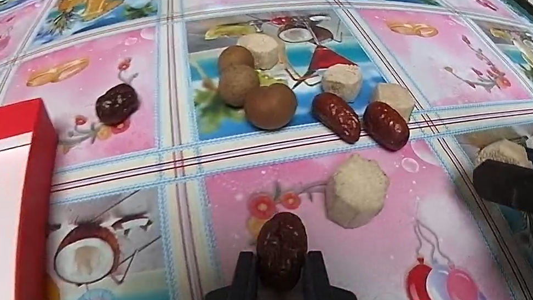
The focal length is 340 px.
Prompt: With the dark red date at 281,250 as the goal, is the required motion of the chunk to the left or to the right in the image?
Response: left

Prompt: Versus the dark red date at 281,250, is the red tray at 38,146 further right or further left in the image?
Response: left

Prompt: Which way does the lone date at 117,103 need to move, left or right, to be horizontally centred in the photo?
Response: right

